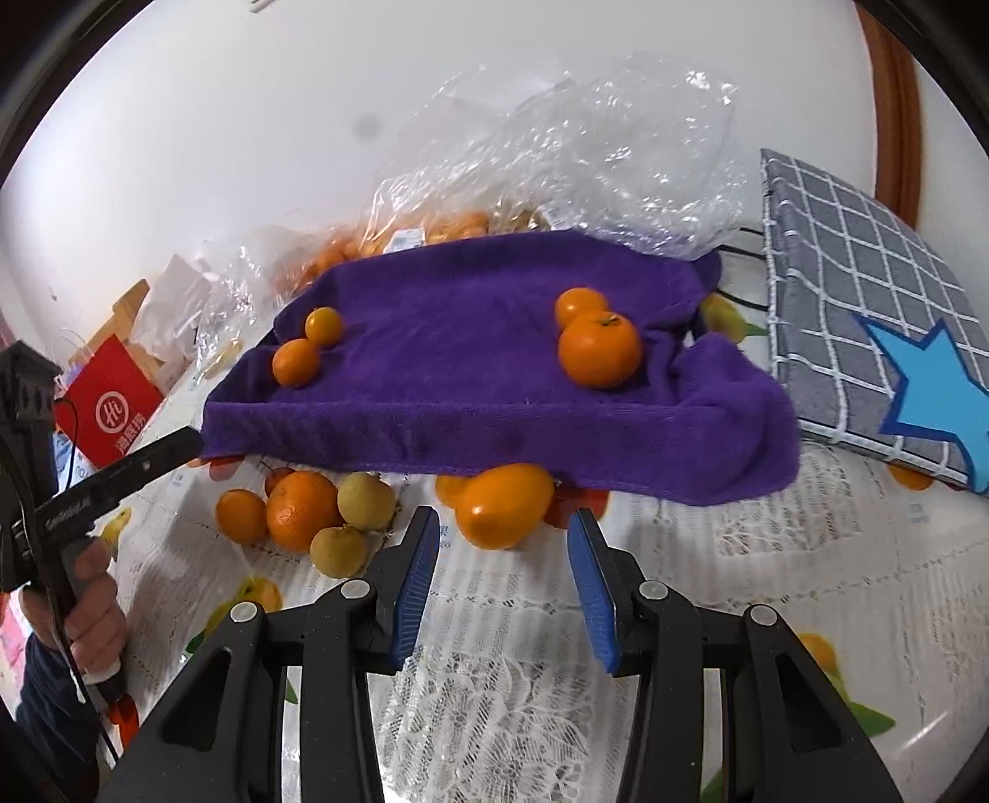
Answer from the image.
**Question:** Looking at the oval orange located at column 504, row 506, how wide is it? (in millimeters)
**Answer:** Around 40 millimeters across.

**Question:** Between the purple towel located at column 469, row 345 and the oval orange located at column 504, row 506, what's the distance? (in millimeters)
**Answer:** Best guess: 137 millimeters.

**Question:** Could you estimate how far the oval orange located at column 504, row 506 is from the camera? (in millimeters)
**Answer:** The oval orange located at column 504, row 506 sits about 141 millimeters away.

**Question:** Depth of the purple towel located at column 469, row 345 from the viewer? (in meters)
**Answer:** The purple towel located at column 469, row 345 sits about 0.249 meters away.

